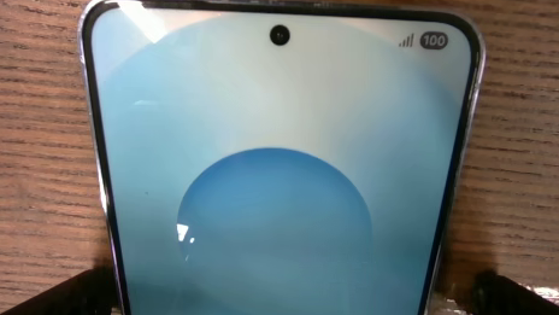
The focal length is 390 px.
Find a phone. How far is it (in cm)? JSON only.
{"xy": [281, 109], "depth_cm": 7.6}
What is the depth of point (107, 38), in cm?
7.3
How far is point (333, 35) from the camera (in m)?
0.07
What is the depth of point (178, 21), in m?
0.07
